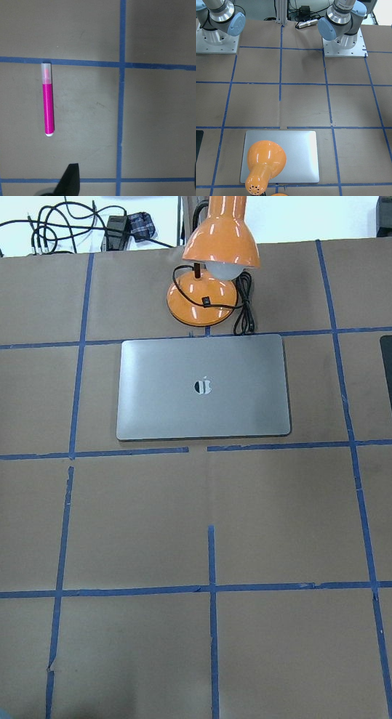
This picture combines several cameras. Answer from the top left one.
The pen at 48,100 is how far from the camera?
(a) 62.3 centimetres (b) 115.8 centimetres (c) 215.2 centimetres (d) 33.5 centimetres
(d)
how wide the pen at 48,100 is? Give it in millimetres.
17 millimetres.
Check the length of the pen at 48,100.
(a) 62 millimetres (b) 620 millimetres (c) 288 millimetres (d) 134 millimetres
(d)
